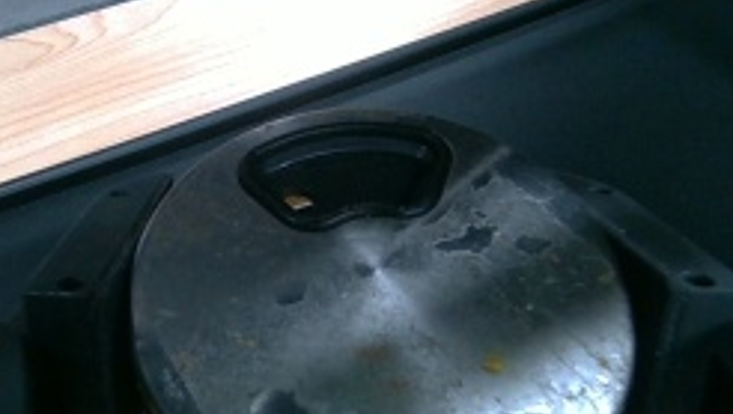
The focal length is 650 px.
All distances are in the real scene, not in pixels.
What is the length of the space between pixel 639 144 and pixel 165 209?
249 millimetres

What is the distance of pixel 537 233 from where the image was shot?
0.284 ft

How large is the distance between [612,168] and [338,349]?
0.755 feet

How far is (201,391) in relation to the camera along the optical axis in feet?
0.225

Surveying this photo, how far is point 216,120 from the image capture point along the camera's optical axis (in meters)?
0.267

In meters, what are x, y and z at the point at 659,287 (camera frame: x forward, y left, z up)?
(0.082, -0.034, -0.009)

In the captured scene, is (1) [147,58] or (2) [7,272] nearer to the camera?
(2) [7,272]

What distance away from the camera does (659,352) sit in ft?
0.266

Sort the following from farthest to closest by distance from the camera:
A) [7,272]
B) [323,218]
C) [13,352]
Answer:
1. [7,272]
2. [323,218]
3. [13,352]

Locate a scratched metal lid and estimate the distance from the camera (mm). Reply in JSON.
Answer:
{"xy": [385, 346], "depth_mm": 74}

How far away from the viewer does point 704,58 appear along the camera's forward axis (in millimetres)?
329

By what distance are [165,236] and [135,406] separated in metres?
0.022

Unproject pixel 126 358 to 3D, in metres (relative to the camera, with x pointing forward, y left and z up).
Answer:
(0.078, 0.030, -0.019)

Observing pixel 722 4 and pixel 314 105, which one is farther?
pixel 722 4

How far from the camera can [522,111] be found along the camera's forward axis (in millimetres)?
295

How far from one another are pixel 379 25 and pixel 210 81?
101mm

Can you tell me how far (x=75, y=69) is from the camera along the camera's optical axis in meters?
0.305

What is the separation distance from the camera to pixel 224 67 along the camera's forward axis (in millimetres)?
318
